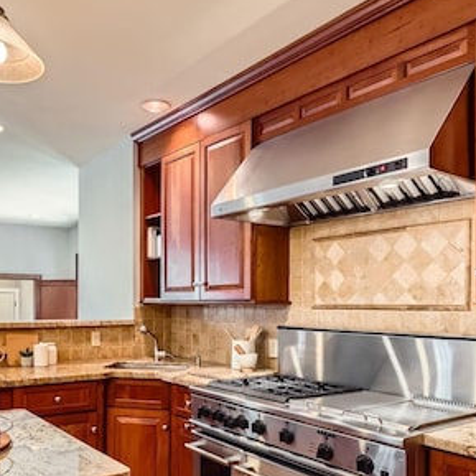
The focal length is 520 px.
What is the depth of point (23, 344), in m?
3.488
